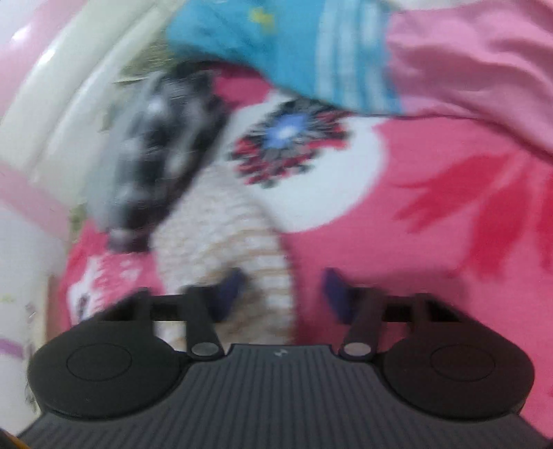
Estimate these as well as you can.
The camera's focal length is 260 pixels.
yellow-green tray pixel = Not found.
